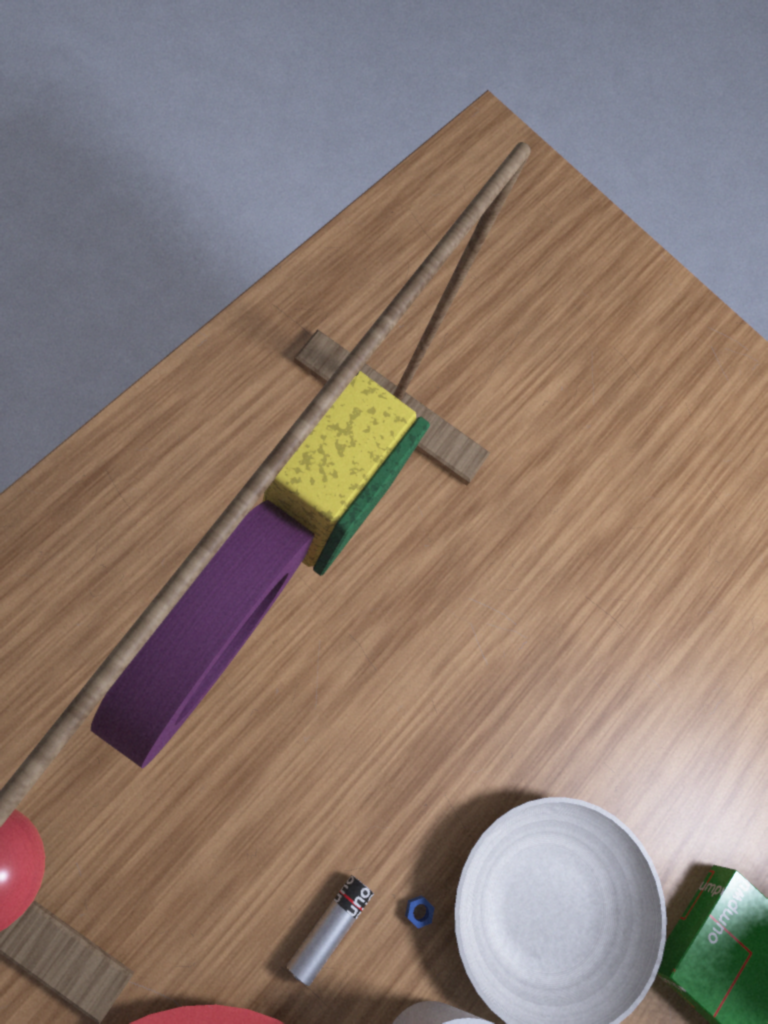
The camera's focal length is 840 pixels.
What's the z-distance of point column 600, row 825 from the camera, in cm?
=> Approximately 56.1cm.
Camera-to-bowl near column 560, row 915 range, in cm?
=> It's 55.6cm away.
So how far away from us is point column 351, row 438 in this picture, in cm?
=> About 32.5cm from the camera.
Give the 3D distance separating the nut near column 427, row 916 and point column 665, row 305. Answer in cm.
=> About 51.2cm.
